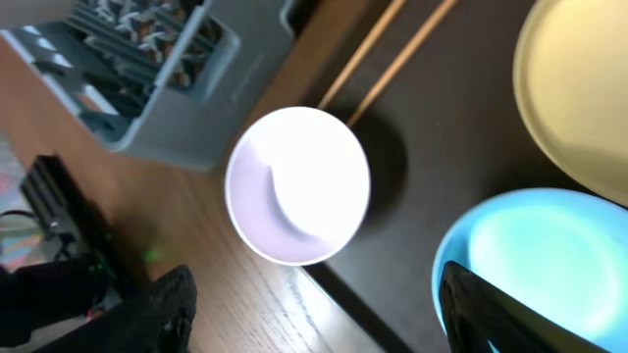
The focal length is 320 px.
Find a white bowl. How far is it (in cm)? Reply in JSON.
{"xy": [297, 180], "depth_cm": 28.8}
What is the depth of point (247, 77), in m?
0.287
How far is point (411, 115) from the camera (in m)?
0.257
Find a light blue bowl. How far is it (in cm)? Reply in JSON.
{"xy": [540, 239], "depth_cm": 21.4}
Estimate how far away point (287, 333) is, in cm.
28.8
